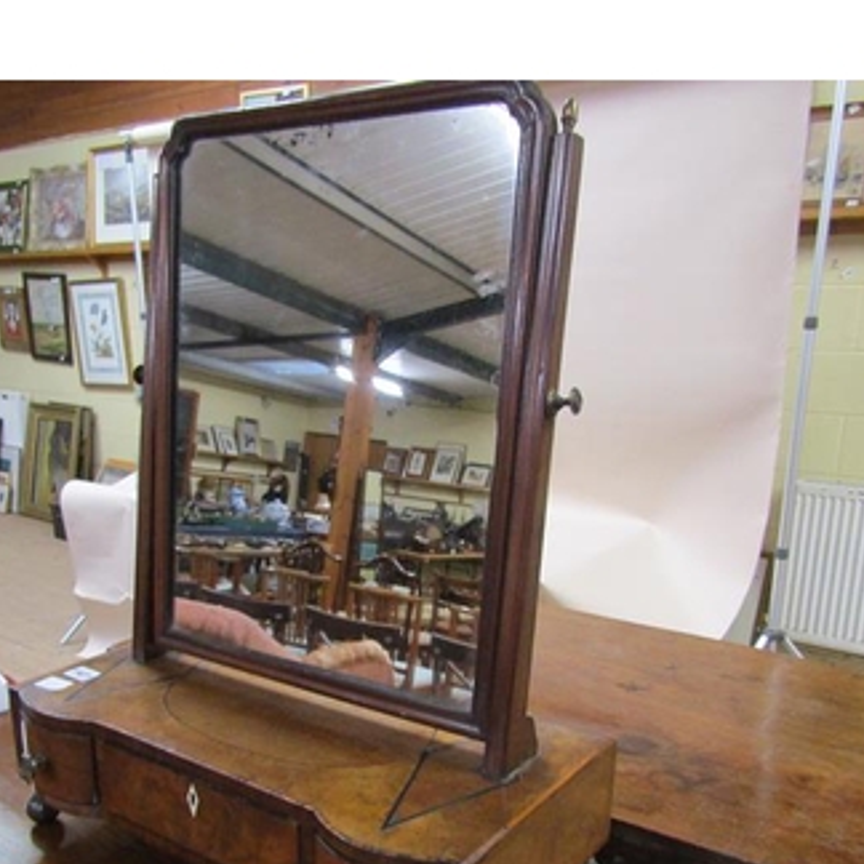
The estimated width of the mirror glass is 30cm.
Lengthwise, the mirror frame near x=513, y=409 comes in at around 45cm.
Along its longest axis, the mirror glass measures 48cm.
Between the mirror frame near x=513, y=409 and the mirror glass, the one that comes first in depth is the mirror frame.
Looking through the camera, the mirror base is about 74cm away.
